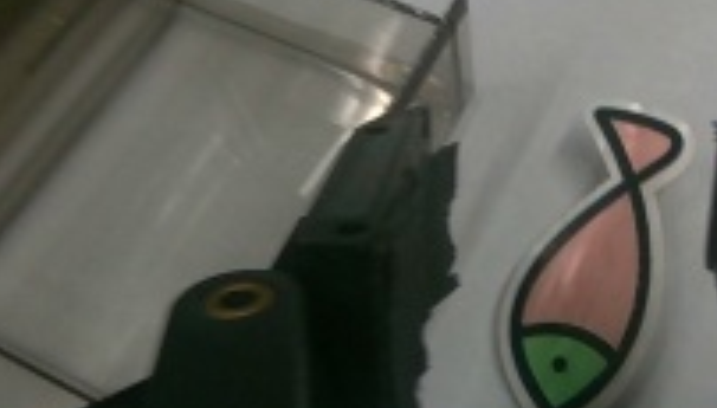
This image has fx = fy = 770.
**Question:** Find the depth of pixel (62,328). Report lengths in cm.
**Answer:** 14.6 centimeters

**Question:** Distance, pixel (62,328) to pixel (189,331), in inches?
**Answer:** 3.3 inches

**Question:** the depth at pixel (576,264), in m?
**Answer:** 0.125 meters

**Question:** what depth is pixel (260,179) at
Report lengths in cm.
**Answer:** 15.1 centimeters

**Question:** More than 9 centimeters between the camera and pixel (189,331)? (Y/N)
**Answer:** N

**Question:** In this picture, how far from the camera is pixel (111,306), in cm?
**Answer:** 14.5 centimeters

